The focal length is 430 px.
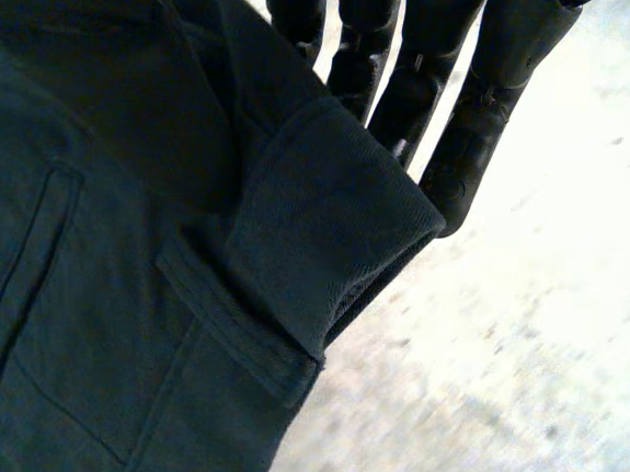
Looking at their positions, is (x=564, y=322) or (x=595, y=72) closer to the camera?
(x=564, y=322)

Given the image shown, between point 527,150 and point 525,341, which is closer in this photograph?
point 525,341

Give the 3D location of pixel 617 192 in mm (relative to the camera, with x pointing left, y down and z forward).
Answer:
(-456, -66, 655)

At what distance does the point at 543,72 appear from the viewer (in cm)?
79.2

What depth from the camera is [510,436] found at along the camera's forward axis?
0.485 metres

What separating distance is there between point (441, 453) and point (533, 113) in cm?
57.3

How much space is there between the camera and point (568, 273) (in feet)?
1.924

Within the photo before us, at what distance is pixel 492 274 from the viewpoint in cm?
58.7

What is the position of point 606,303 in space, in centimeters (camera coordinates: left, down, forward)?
(-37.6, 8.7, 56.3)

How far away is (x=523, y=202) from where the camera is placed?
2.123 ft

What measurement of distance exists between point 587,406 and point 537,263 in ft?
0.604

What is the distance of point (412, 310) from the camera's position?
22.13 inches

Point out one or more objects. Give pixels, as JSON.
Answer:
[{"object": "garment", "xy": [122, 295]}]

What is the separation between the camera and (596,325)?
0.549 metres

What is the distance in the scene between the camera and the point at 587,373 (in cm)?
51.9

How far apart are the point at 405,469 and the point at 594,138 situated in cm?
59.8

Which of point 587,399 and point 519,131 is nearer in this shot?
point 587,399

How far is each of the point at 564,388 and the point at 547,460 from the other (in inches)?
3.37
